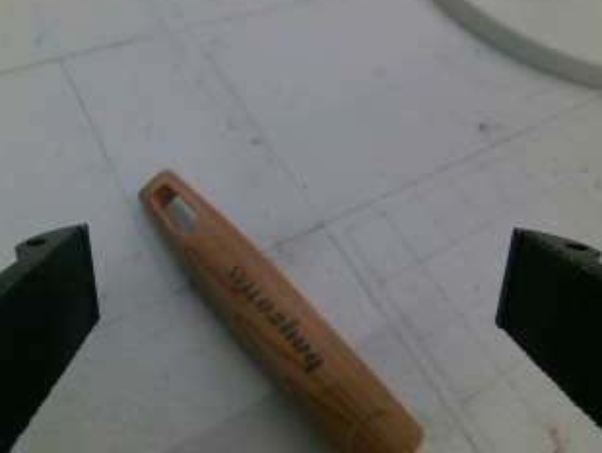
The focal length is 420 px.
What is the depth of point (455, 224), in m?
0.175
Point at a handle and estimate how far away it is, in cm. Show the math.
Location: (313, 364)
Edge pixels: (247, 348), (301, 298)
Apparent span = √((301 - 247)² + (348 - 298)²) = 74 px
Actual span ≈ 2.3 cm
Depth = focal length · actual span / apparent span = 420 · 2.3 / 74 = 13.1 cm
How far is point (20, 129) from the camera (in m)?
0.170
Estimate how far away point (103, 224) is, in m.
0.154
